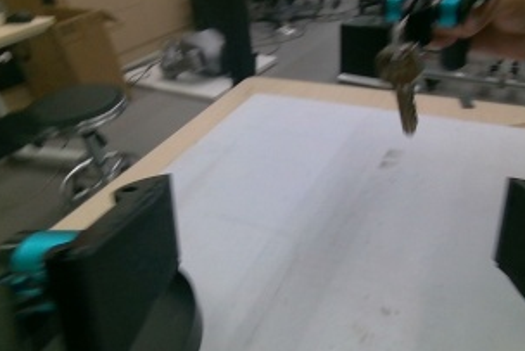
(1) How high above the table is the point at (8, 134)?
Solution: About 18 centimeters
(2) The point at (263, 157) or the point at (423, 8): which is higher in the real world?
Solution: The point at (423, 8)
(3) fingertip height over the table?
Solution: About 23 centimeters
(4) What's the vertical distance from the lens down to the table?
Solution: About 30 centimeters
